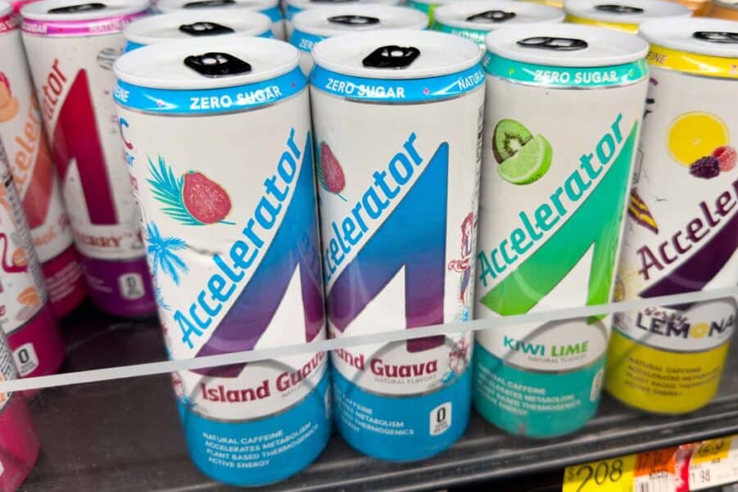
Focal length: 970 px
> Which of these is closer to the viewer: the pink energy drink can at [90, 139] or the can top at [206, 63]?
can top
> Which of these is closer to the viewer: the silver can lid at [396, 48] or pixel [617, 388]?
silver can lid at [396, 48]
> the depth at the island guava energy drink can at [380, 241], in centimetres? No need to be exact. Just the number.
33
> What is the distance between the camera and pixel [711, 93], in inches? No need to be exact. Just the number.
13
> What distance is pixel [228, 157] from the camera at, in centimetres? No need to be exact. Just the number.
30
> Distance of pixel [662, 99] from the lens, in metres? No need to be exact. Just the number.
0.34
